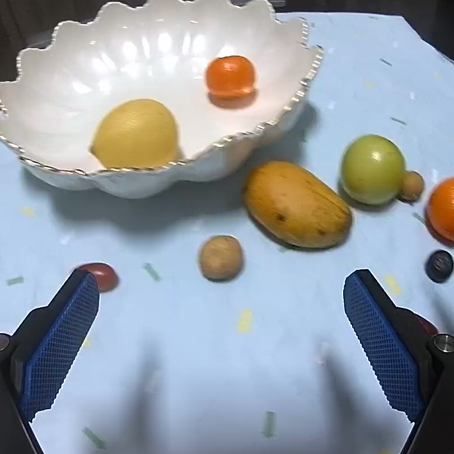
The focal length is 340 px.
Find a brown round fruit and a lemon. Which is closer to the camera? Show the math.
Brown round fruit: pixel (220, 257), depth ≈ 19.6 cm
Lemon: pixel (139, 134), depth ≈ 21.8 cm
Comparison: 19.6 < 21.8
Closer: brown round fruit
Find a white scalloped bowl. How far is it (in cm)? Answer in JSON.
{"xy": [155, 50], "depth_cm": 36.8}
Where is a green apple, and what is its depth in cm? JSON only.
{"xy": [372, 166], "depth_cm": 20.9}
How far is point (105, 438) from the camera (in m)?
0.14
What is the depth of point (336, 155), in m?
0.27
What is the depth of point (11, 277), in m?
0.21
